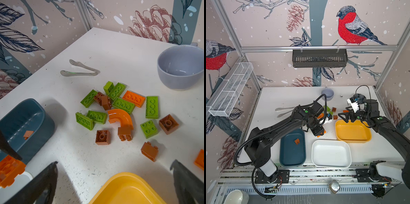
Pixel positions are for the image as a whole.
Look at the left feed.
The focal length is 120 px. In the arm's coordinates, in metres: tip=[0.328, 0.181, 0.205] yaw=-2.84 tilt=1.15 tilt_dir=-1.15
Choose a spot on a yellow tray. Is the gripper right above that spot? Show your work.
Yellow tray: at (127, 187)
Spot straight below the gripper: (137, 185)
Gap right in the picture: about -0.021 m
Gap up in the picture: about -0.002 m
Picture right, in the arm's axes = (cos(yaw), sin(yaw)) = (cos(-2.84), sin(-2.84)) = (-0.955, -0.297)
Picture up, in the arm's axes = (-sin(yaw), cos(yaw)) = (0.297, -0.955)
Move = gap right * picture right + gap up * picture up = -0.021 * (-0.955, -0.297) + (-0.002) * (0.297, -0.955) = (0.019, 0.008) m
Goal = tip + move = (0.328, 0.181) + (0.019, 0.008) = (0.347, 0.189) m
Distance to move = sqrt(0.019^2 + 0.008^2) = 0.021 m
Lined up (within 0.02 m)? 0.021 >= 0.02, so no
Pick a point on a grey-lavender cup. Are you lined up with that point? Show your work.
Grey-lavender cup: at (182, 66)
Spot straight below the gripper: (137, 185)
Gap right in the picture: about 0.170 m
Gap up in the picture: about 0.273 m
Picture right, in the arm's axes = (cos(yaw), sin(yaw)) = (cos(-2.84), sin(-2.84)) = (-0.955, -0.297)
Picture up, in the arm's axes = (-sin(yaw), cos(yaw)) = (0.297, -0.955)
Move = gap right * picture right + gap up * picture up = 0.170 * (-0.955, -0.297) + 0.273 * (0.297, -0.955) = (-0.081, -0.311) m
Goal = tip + move = (0.328, 0.181) + (-0.081, -0.311) = (0.247, -0.130) m
Distance to move = sqrt((-0.081)^2 + (-0.311)^2) = 0.321 m
Lined up (within 0.02 m)? 0.321 >= 0.02, so no
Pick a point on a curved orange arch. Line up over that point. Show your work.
Curved orange arch: at (121, 117)
Spot straight below the gripper: (137, 185)
Gap right in the picture: about -0.026 m
Gap up in the picture: about 0.151 m
Picture right, in the arm's axes = (cos(yaw), sin(yaw)) = (cos(-2.84), sin(-2.84)) = (-0.955, -0.297)
Picture up, in the arm's axes = (-sin(yaw), cos(yaw)) = (0.297, -0.955)
Move = gap right * picture right + gap up * picture up = -0.026 * (-0.955, -0.297) + 0.151 * (0.297, -0.955) = (0.070, -0.136) m
Goal = tip + move = (0.328, 0.181) + (0.070, -0.136) = (0.398, 0.045) m
Distance to move = sqrt(0.070^2 + (-0.136)^2) = 0.153 m
Lined up to begin with (within 0.02 m)? 0.153 >= 0.02, so no
